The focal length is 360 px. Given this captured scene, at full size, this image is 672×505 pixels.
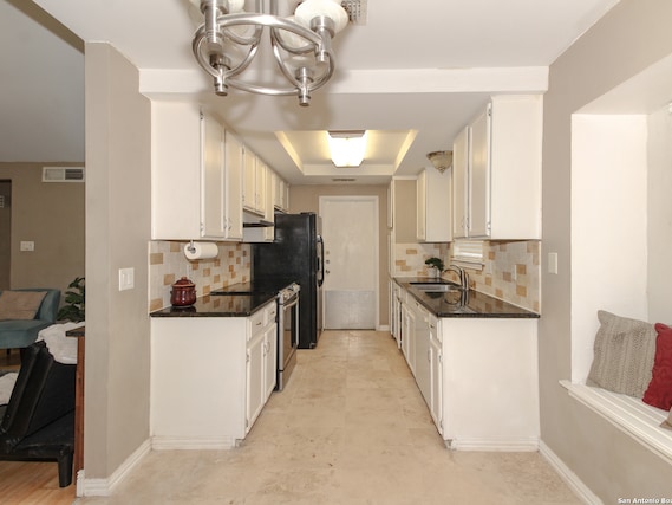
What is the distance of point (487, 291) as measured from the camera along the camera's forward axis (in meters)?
3.11

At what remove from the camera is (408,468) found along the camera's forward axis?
6.71 ft

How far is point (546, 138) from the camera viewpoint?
208cm

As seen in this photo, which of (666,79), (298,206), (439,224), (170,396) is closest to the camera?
(666,79)

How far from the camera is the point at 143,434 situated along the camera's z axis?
7.31 ft

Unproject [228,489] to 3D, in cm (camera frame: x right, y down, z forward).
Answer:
(-57, 125, 192)

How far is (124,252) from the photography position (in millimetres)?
2036

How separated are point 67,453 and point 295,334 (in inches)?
82.7

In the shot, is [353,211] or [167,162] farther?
[353,211]

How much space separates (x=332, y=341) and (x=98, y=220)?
349 cm

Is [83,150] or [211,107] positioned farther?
[83,150]

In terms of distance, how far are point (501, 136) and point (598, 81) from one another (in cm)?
59

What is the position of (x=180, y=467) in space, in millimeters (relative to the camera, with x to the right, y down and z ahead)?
(-901, 1248, 2119)

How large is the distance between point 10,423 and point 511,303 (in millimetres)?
3079

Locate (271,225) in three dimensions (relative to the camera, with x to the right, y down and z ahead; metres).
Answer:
(-0.74, -0.31, 4.15)

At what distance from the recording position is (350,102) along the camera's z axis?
86.5 inches

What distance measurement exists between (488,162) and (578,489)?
6.00 feet

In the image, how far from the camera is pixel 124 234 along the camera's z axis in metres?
2.03

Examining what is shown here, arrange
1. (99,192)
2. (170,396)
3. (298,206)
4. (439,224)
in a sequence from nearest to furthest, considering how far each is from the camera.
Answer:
(99,192), (170,396), (439,224), (298,206)

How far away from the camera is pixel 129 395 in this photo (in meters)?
2.08

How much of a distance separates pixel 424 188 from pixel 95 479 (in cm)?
372

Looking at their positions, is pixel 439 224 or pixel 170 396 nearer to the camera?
pixel 170 396

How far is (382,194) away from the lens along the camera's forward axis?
18.2ft
